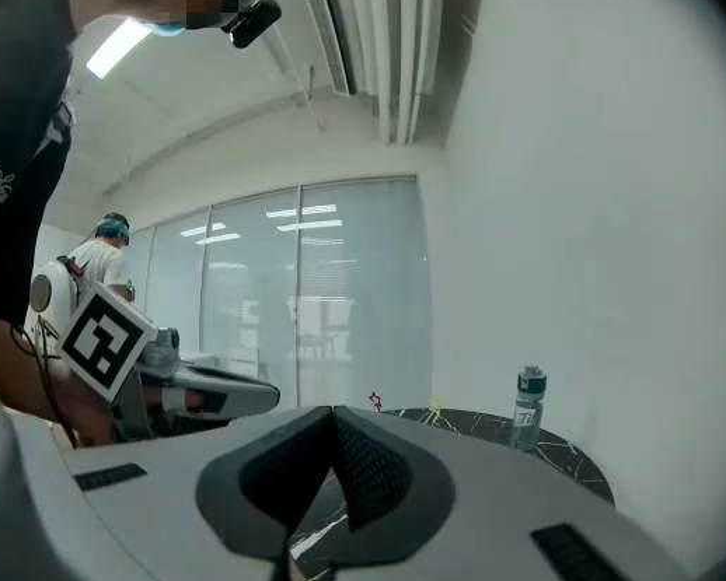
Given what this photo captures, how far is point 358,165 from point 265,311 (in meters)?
1.628

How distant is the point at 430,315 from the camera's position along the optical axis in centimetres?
165.5

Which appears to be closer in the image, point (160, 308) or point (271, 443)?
point (271, 443)

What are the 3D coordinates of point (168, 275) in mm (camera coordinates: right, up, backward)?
(-2334, 222, -1943)

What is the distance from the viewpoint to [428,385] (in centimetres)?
157.1

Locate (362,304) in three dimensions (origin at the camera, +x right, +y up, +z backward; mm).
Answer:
(-5, -114, -1716)

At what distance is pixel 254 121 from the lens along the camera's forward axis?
2121 millimetres

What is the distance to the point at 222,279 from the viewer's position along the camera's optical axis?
1.863 metres

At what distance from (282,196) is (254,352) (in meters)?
1.530

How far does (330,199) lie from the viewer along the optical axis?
188.7 cm

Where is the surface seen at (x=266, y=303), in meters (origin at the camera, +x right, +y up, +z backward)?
(-0.867, -0.110, -1.784)

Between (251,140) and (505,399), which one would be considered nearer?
(505,399)

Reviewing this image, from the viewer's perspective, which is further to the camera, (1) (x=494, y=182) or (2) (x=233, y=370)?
(2) (x=233, y=370)

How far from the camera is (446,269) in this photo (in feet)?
5.399

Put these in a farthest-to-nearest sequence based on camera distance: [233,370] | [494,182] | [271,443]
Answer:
[233,370], [494,182], [271,443]

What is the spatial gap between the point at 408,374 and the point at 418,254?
0.977 m

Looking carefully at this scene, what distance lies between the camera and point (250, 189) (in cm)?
196.1

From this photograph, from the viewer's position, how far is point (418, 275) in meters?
1.713

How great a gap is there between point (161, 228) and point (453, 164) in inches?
138.37

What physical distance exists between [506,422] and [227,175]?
3120 millimetres

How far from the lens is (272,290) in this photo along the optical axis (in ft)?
5.896

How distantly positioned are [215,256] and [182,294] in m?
0.611

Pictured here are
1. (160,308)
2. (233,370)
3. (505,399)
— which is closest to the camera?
(505,399)
